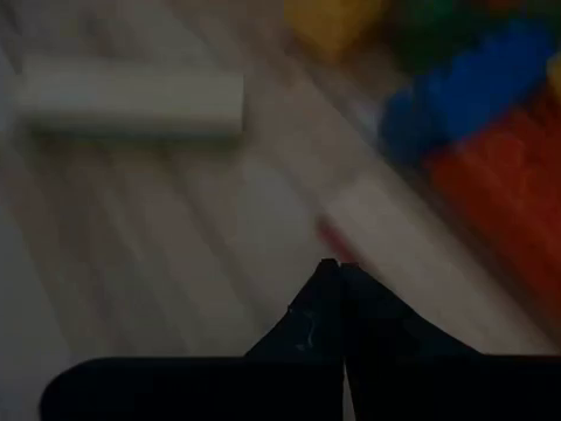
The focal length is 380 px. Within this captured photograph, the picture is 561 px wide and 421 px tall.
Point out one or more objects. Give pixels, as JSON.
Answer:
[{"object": "tan bar", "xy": [129, 99]}]

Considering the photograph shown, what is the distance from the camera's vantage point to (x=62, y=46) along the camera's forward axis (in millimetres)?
183

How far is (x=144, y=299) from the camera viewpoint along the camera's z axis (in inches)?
5.13

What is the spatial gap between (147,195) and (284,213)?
54 millimetres

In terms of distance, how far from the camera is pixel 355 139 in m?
0.166

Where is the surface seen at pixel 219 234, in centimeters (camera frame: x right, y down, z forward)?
(-2.3, 0.9, 14.7)

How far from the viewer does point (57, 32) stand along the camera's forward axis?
18.8 cm

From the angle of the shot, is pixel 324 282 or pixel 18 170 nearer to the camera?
pixel 324 282

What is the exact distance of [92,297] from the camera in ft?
0.426

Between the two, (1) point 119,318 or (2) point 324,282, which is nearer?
(2) point 324,282

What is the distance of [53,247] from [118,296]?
0.031 m

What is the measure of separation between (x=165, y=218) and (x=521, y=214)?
126mm

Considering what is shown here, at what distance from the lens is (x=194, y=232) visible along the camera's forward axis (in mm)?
147

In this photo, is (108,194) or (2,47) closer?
(108,194)

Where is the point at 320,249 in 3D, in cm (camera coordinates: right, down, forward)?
(1.5, 1.5, 14.3)

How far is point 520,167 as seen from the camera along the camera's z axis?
125 mm

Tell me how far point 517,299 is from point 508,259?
1.5 cm

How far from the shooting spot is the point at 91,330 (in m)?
0.127
